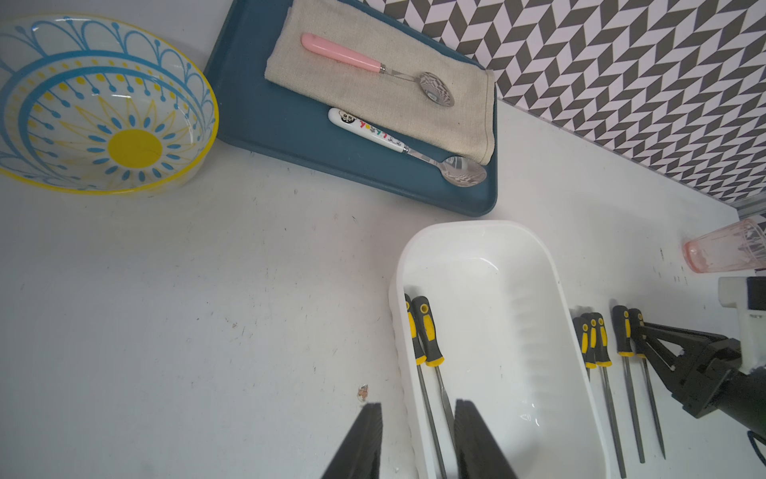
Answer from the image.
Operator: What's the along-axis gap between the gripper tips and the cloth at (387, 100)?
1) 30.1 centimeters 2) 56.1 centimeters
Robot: 1
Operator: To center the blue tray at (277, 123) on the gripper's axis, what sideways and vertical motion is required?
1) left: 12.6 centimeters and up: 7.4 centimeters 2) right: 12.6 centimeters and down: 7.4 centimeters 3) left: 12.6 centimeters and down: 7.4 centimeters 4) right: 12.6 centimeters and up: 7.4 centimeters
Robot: 1
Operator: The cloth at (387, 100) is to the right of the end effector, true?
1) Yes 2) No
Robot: 2
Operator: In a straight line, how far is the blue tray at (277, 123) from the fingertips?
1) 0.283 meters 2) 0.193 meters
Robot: 1
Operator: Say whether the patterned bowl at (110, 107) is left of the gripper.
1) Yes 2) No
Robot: 1
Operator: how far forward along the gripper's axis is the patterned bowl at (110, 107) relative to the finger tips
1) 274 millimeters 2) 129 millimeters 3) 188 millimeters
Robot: 3
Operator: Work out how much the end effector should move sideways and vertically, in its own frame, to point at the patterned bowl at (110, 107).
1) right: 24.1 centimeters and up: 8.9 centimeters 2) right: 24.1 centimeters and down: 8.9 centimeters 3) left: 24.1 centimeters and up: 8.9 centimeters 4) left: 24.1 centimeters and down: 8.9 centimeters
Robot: 3
